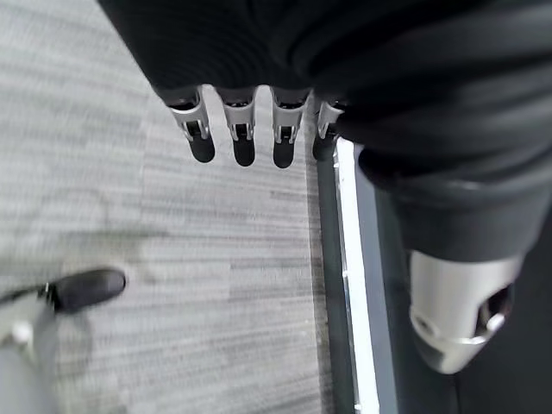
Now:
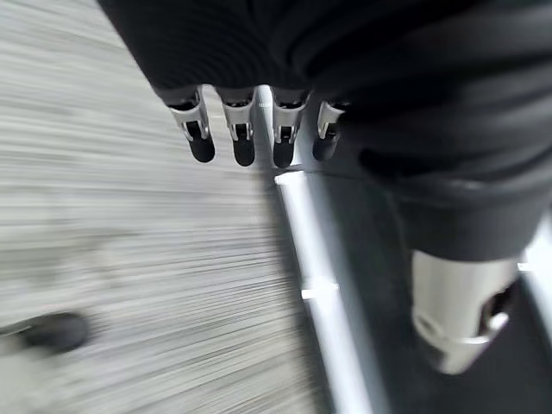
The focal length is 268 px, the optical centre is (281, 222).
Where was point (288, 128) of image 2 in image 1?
on the gripper
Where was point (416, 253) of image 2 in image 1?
on the gripper
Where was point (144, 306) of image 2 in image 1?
[194, 187]
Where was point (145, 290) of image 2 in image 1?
[196, 174]
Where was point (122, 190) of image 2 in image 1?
hidden
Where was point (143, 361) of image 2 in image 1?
[188, 229]
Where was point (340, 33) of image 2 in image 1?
on the gripper
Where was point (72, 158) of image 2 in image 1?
hidden
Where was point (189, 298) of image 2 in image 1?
[230, 192]
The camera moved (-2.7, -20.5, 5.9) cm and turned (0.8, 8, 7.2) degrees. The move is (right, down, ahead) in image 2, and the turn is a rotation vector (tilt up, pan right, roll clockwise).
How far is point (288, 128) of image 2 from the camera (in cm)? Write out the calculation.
Same point in image 1: it moves with the camera, so can't triangulate
Depth by eye ≈ 15.3 cm
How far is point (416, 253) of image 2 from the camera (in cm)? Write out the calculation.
Same point in image 1: it moves with the camera, so can't triangulate
Depth by eye ≈ 7.5 cm
